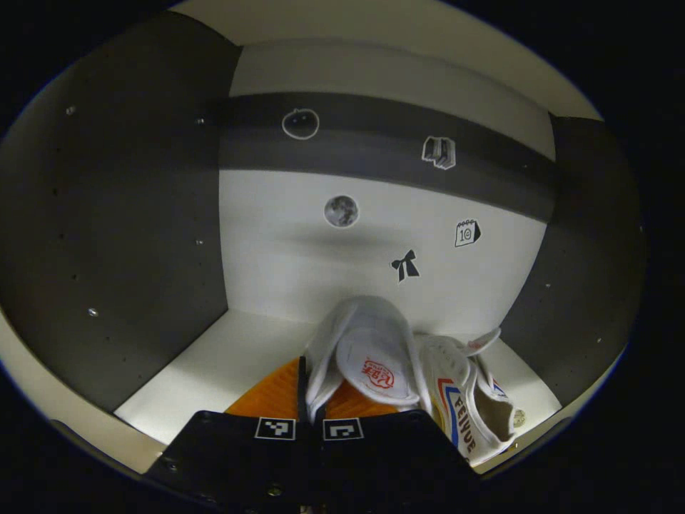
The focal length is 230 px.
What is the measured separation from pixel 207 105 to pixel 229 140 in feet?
0.21

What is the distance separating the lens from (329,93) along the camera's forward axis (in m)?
0.18

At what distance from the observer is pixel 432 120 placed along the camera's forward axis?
7.56 inches

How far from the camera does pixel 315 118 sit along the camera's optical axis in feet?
0.66

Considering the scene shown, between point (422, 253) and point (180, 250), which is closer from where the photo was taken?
point (180, 250)

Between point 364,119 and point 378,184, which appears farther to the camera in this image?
point 378,184

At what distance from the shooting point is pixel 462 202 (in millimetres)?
241

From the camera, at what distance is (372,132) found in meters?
0.21

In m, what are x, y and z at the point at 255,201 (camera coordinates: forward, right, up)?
(0.256, -0.105, 0.078)

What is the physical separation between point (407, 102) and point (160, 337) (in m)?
0.39

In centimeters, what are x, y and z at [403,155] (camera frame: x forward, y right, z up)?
(21.9, 6.9, 12.3)

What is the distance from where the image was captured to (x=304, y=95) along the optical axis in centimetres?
18.3

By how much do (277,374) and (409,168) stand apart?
24.6cm

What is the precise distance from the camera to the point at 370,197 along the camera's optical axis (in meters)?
0.25

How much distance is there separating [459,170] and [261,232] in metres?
0.26

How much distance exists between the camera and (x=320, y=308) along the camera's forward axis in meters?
0.34
